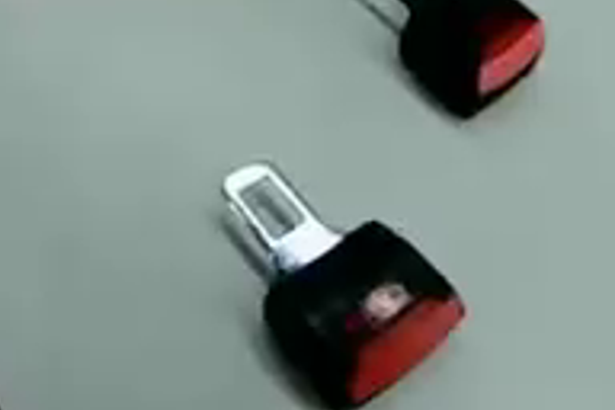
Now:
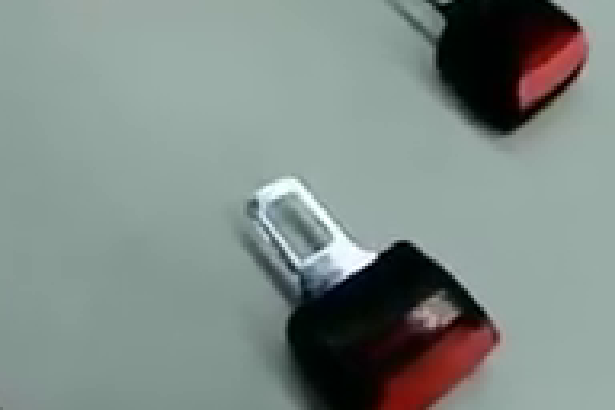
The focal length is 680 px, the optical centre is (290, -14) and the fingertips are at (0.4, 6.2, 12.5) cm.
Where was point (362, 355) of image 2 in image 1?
[338, 330]
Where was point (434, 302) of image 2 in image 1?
[401, 279]
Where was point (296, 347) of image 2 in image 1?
[272, 324]
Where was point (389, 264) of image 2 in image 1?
[359, 243]
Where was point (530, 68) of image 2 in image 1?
[490, 58]
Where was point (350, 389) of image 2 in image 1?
[327, 363]
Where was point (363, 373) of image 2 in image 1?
[340, 346]
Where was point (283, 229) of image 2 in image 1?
[257, 210]
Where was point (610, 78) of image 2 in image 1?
[569, 69]
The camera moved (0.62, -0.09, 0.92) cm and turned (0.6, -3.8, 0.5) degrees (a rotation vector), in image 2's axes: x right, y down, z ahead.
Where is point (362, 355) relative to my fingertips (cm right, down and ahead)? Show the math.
Match in image 1: (338, 330)
Lens distortion: too large to triangulate
Depth by eye ≈ 16.7 cm
Right of the camera ≈ 2.0 cm
Down from the camera ≈ 10.2 cm
Offset = (right, down, depth) − fingertips = (2.0, 10.2, 16.7) − (0.4, 6.2, 12.5) = (1.6, 4.0, 4.2) cm
If I closed now, would that point be between the fingertips? no
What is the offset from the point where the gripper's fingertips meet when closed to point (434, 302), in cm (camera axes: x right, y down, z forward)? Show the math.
Match in image 1: (401, 279)
Lens distortion: too large to triangulate
Depth by eye ≈ 17.7 cm
Right of the camera ≈ 4.1 cm
Down from the camera ≈ 9.1 cm
Offset = (right, down, depth) − fingertips = (4.1, 9.1, 17.7) − (0.4, 6.2, 12.5) = (3.7, 2.9, 5.2) cm
If I closed now, would that point be between the fingertips? no
